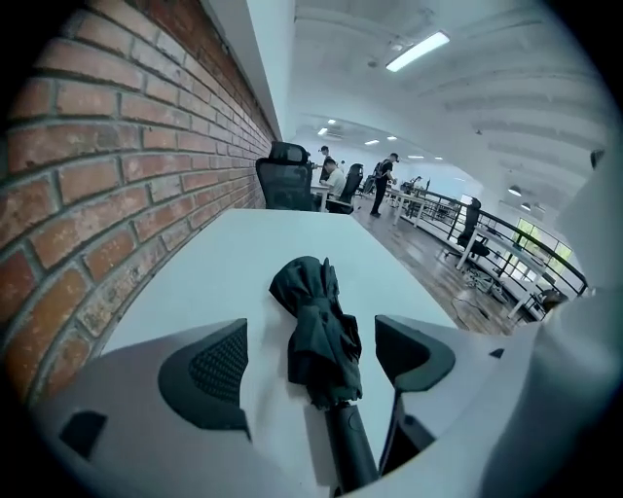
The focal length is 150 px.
Can you tell how far the table seen at <224, 263> is from the camera?

Roughly 30.0cm

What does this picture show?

A gripper is positioned around a folded black umbrella on a white table beside a brick wall, with people and desks in an office behind.

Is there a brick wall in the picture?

Yes, on the left.

What distance separates pixel <247, 211> from the camera?

Roughly 61.6cm

How far away does pixel <331, 167> sit from the point where this was shot?

Roughly 217.5cm

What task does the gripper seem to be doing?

It seems to be picking up or putting down a folded black umbrella on a white table.

Which is the far one, pixel <323, 192> or pixel <432, 225>?

Pixel <432, 225>

